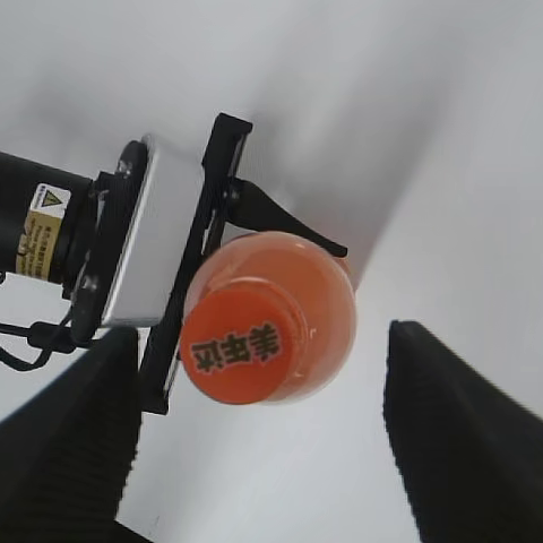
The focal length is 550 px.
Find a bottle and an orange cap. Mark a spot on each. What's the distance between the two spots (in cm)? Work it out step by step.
Bottle: at (268, 333), depth: about 13.4 cm
Orange cap: at (240, 334), depth: about 13.4 cm
Difference in the image plane: about 0.7 cm
Depth difference = 13.4 - 13.4 = 0.0 cm
Total distance = sqrt(difference in the image plane^2 + depth difference^2) = sqrt(0.7^2 + 0.0^2) = 0.7 cm
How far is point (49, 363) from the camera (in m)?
0.402
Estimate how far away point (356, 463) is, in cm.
37.1
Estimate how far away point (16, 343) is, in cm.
40.4
